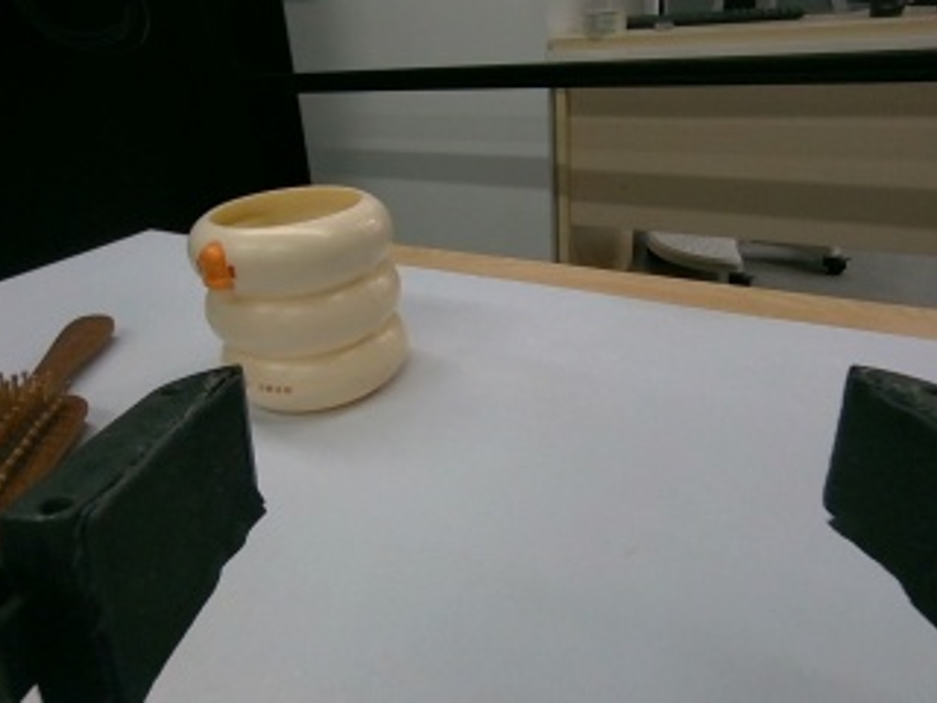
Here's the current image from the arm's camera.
Query: Is it false that the pot located at (303, 300) sits right of the photo's centre?
Result: yes
Query: To centre the pot located at (303, 300), which direction would be productive to pan, right or left?
Result: left
